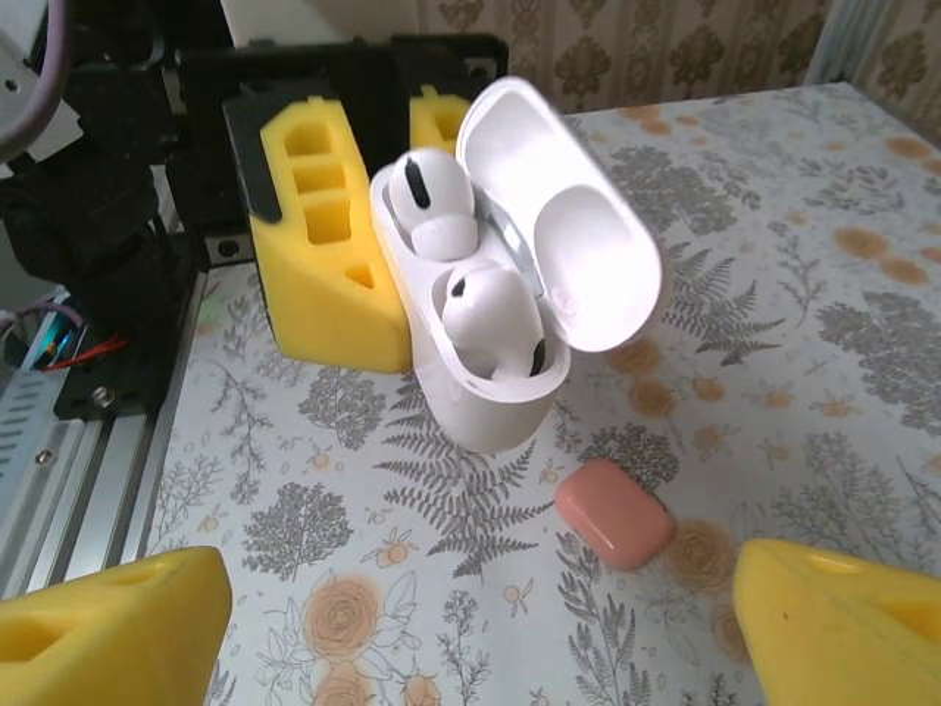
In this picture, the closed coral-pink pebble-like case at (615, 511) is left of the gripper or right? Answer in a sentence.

To line up with the closed coral-pink pebble-like case at (615, 511), the gripper must shift right.

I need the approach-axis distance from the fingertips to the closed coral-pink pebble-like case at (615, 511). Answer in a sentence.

Moving straight along its axis, the tool tip reaches the level of the closed coral-pink pebble-like case at (615, 511) after 173 millimeters.

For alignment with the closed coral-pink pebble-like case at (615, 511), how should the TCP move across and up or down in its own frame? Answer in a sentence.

The alignment correction needed for the closed coral-pink pebble-like case at (615, 511) in the gripper's own frame is 76 millimeters to the right and 136 millimeters down.

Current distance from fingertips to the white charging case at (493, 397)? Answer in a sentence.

The separation between the fingertips and the white charging case at (493, 397) measures 29 millimeters.

